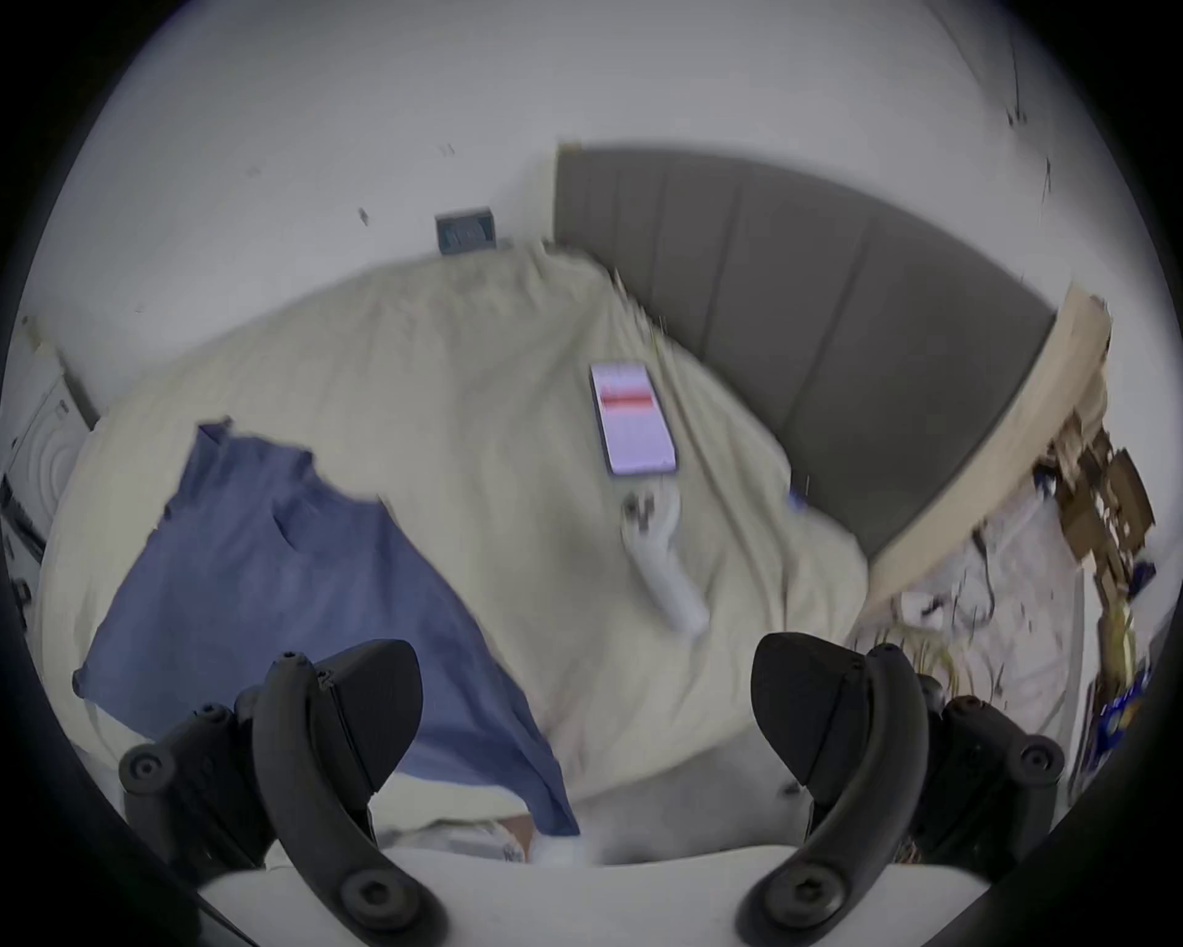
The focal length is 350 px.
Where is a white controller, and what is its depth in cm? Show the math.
Pixel: (655, 508)
Edge pixels: (643, 488), (681, 636)
Span in pixels = sqrt((681 - 643)**2 + (636 - 488)**2) = 153 px
Actual span ~ 13.3 cm
Depth = focal length * actual span / span in pixels = 350 * 13.3 / 153 = 30.4 cm
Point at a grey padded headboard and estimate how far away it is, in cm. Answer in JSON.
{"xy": [881, 346], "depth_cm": 21.0}
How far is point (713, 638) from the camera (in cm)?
26.3
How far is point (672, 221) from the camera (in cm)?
41.4
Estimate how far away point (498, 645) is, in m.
0.25
